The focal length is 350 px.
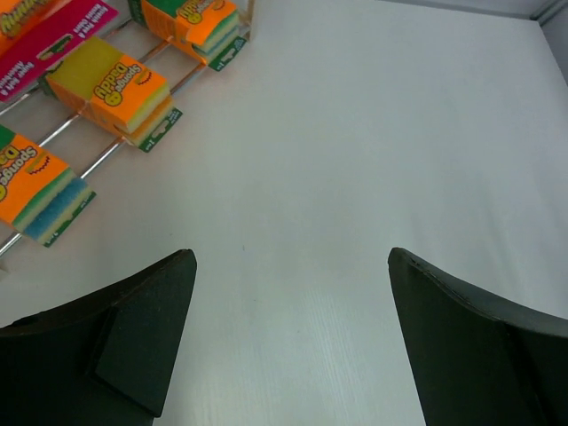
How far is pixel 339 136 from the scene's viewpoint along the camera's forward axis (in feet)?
1.685

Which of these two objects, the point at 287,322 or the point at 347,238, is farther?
the point at 347,238

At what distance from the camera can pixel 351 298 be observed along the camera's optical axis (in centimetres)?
44.1

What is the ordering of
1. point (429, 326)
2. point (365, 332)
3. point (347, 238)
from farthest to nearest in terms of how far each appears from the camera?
point (347, 238) → point (365, 332) → point (429, 326)

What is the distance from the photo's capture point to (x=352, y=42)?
58.3 cm

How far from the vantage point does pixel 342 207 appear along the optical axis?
0.478 m

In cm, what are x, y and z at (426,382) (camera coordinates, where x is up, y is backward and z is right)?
(-5.4, -11.0, 4.4)

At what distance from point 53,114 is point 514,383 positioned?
0.483 metres

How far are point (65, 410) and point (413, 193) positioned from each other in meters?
0.512

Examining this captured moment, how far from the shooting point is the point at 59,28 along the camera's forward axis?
22.7 centimetres

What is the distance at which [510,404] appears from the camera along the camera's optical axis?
0.069 m

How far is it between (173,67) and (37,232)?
0.893 feet

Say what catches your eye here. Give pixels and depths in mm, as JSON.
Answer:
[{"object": "yellow-orange pack", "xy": [114, 89], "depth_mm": 350}]

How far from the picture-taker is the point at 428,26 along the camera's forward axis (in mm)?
656

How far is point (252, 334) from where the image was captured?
0.393 m

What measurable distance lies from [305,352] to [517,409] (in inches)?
14.12

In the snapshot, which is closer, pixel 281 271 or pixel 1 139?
pixel 1 139

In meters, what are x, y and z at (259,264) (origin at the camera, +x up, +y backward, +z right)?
(-0.061, -0.420, -0.035)
